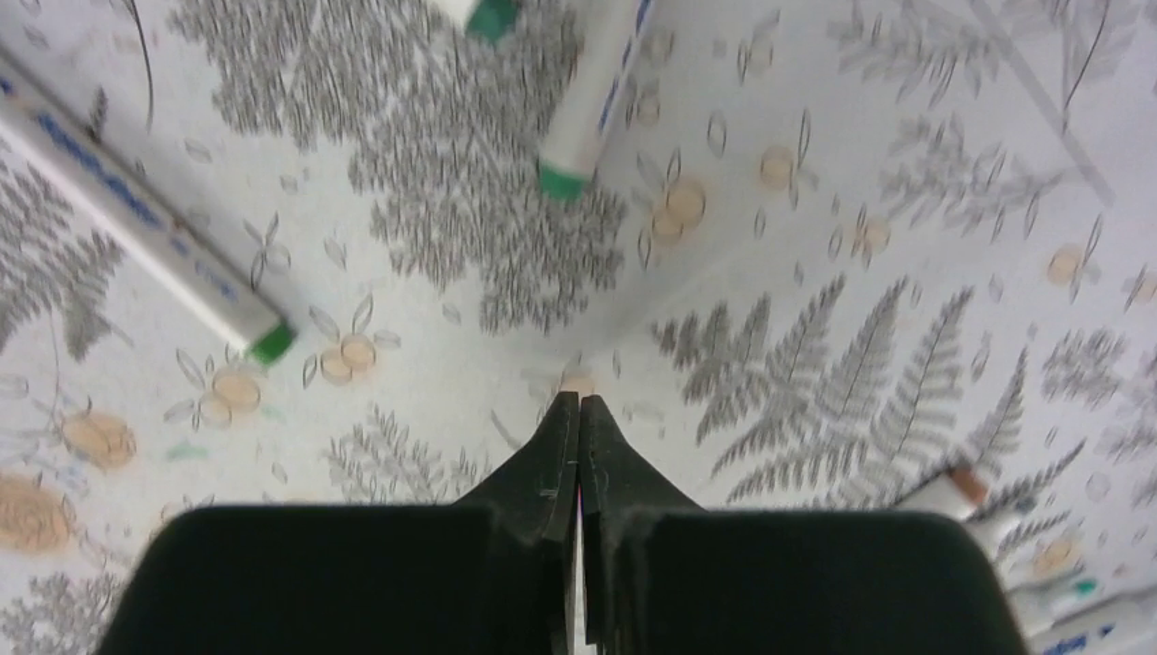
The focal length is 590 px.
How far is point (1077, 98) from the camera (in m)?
0.14
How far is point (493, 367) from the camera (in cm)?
16.4
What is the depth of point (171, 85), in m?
0.13
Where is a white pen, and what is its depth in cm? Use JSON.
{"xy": [41, 135], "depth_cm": 13.5}
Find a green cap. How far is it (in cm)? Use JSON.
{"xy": [266, 351], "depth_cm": 15.2}
